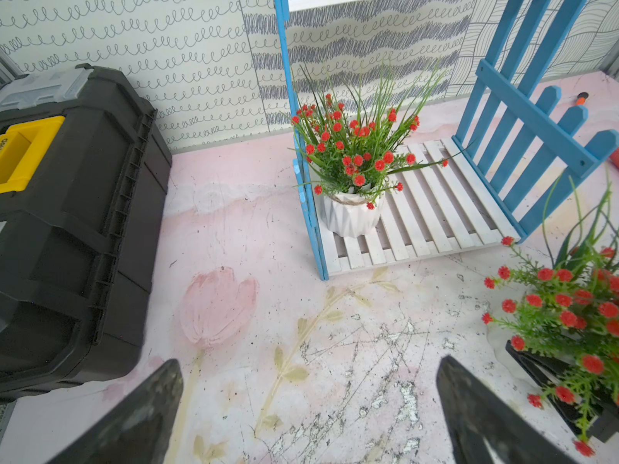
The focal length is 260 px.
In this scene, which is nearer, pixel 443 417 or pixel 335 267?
pixel 443 417

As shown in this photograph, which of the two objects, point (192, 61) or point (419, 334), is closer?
point (419, 334)

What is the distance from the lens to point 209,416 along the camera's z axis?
0.973 feet

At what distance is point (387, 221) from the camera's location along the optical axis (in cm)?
38.5

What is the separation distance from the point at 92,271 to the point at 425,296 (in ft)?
1.279

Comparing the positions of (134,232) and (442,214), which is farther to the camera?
(442,214)

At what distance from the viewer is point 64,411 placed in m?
0.313

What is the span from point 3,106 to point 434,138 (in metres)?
0.669

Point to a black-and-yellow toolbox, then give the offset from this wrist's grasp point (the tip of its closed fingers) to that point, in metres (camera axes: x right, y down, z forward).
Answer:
[44, 224], offset (-0.247, -0.055, 0.147)

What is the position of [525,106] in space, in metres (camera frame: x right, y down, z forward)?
(0.264, -0.144, 0.314)

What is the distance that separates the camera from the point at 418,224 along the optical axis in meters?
0.389

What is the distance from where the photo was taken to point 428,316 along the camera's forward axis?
0.330m

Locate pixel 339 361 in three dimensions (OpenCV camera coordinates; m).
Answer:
(0.036, 0.144, 0.312)

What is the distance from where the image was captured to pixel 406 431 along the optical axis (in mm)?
272

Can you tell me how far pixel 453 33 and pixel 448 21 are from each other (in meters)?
0.028

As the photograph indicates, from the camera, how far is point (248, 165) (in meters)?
0.512

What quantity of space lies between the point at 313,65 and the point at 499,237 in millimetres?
420

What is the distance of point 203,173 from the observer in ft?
1.677
